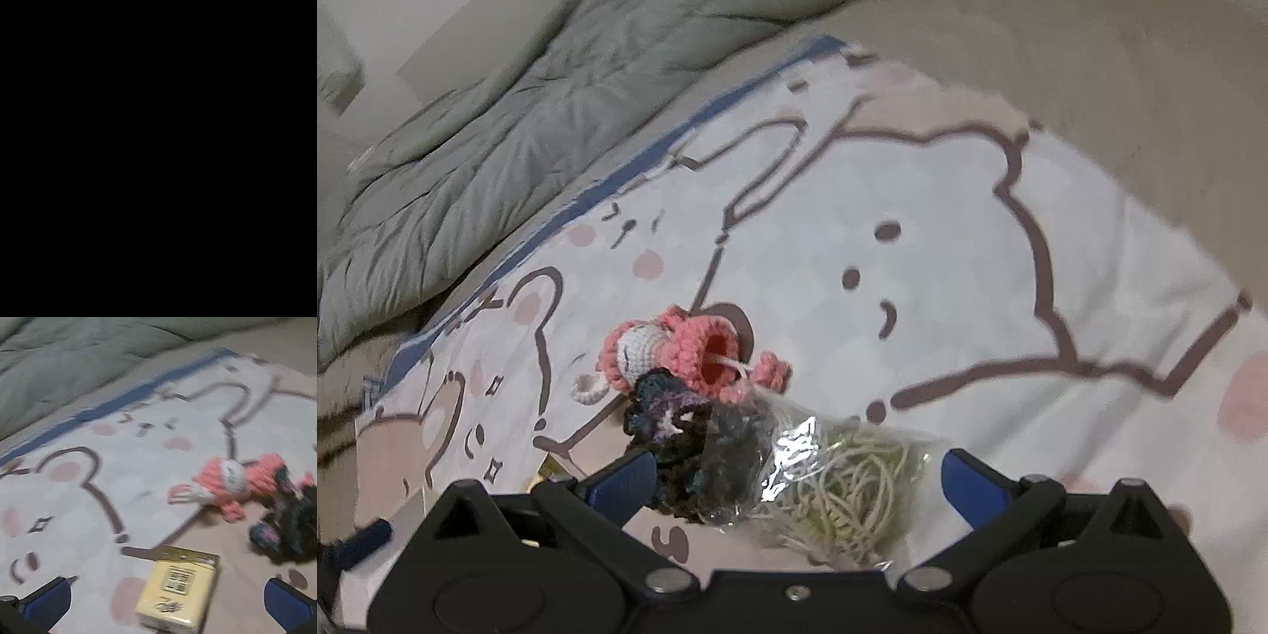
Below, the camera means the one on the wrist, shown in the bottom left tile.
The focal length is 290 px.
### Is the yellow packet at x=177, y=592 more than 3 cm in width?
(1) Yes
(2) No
(1) Yes

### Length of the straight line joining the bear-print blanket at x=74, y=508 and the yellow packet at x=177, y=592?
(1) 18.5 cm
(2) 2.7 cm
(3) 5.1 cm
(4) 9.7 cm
(1) 18.5 cm

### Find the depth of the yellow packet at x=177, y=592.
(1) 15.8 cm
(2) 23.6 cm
(2) 23.6 cm

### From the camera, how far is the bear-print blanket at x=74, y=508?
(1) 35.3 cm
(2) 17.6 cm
(1) 35.3 cm

